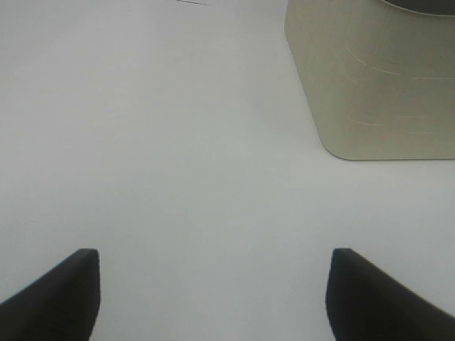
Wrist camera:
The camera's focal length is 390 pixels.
gripper tip distance to the beige bin at column 380, row 64 (centimeters):
31
